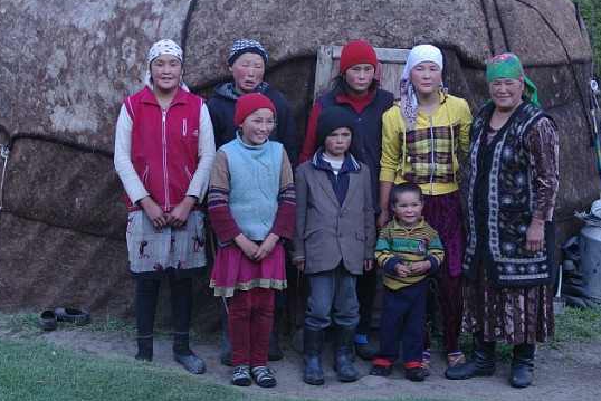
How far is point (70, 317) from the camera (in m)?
5.109
